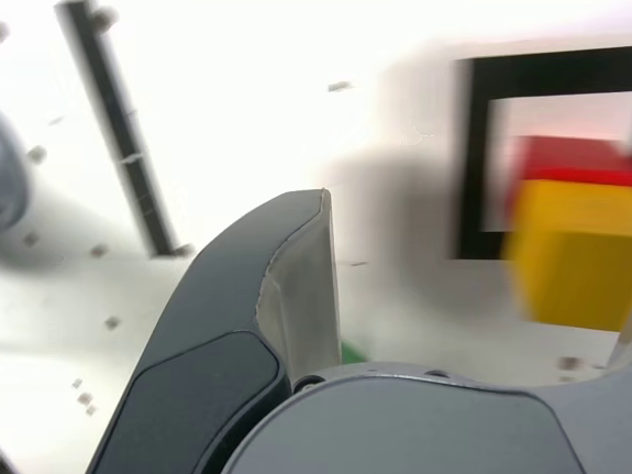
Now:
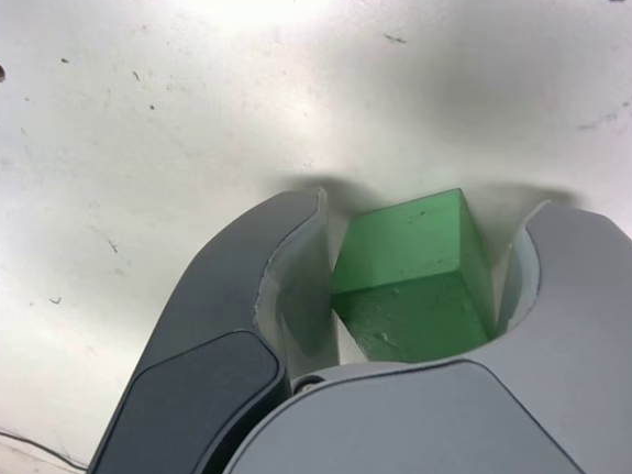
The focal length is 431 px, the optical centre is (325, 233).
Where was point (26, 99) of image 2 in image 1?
[128, 333]
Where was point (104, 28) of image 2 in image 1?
[161, 302]
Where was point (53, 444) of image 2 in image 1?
out of view
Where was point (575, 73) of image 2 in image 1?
[357, 289]
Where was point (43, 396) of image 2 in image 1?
out of view
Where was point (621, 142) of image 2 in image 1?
[390, 309]
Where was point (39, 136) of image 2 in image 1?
[135, 348]
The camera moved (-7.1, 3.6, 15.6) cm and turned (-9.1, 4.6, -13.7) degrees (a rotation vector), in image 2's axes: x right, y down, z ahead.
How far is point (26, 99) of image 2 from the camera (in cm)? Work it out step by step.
Same point in image 1: (128, 333)
Lens distortion: small
Corrected for the turn = (128, 333) rotated by (9.1, -4.6, 13.7) degrees = (78, 212)
Disparity in y = 212 - 99 = 113 px
Pixels from centre = 212 - 233 = -21 px
Depth = (focal length * move down - pixels from centre * move ahead) / disparity = (431 * 3.6 - (-21) * 15.6) / 113 = (1551.6 - (-327.6)) / 113 = 1879.2 / 113 = 16.6 cm
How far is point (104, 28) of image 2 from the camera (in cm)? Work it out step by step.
Same point in image 1: (161, 302)
Lens distortion: small
Corrected for the turn = (161, 302) rotated by (9.1, -4.6, 13.7) degrees = (117, 189)
Disparity in y = 189 - 28 = 161 px
Pixels from centre = 189 - 233 = -44 px
Depth = (focal length * move down - pixels from centre * move ahead) / disparity = (431 * 3.6 - (-44) * 15.6) / 161 = (1551.6 - (-686.4)) / 161 = 2238 / 161 = 13.9 cm
